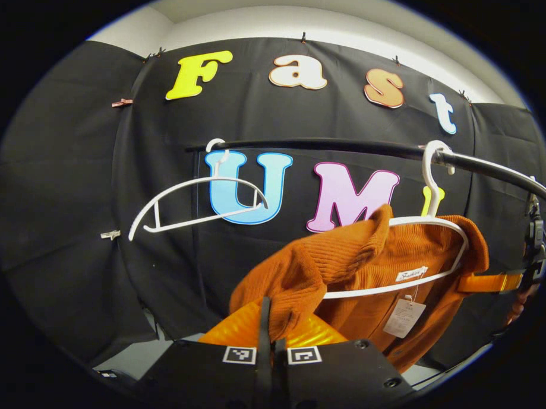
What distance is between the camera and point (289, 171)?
0.681m

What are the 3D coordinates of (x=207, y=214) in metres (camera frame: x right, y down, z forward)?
(-0.254, 0.043, 0.706)

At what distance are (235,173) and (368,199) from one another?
52.1 cm

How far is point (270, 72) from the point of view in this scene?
60.2cm

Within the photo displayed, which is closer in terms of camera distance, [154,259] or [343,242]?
[343,242]

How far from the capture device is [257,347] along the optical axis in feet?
0.226

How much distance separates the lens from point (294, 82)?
2.026ft

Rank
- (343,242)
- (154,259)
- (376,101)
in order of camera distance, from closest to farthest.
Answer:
(343,242)
(376,101)
(154,259)

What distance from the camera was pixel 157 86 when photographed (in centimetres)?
59.6

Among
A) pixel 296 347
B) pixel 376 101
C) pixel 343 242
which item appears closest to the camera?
pixel 296 347

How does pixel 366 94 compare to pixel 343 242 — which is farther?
pixel 366 94

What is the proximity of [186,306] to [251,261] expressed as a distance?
564mm

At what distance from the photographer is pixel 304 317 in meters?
0.094

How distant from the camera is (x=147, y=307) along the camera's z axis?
0.802m

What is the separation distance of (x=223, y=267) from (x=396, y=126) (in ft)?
3.284

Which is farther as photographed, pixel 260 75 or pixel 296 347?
pixel 260 75

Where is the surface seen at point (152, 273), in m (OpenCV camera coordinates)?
(-0.641, 0.406, 0.798)

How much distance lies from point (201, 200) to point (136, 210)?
367 millimetres

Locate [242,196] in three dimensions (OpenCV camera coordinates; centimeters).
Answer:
(-11.3, -3.6, 70.0)

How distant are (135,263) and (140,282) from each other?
144 mm

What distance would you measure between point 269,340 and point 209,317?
1100mm

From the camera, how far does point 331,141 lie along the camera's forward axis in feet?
0.694

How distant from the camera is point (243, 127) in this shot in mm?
658
